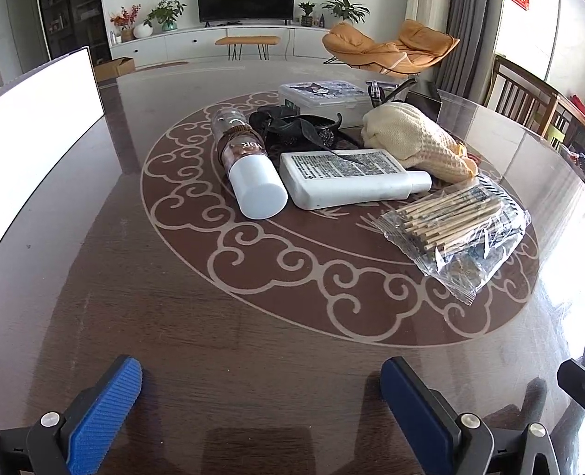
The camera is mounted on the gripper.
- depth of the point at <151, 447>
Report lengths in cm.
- Around 7.8 cm
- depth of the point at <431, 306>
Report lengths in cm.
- Around 13.6 cm
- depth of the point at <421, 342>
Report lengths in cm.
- Around 12.2 cm
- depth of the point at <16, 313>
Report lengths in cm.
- Around 10.4 cm
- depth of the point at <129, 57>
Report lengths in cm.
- Around 209.6 cm
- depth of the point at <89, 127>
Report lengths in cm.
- Around 26.0 cm
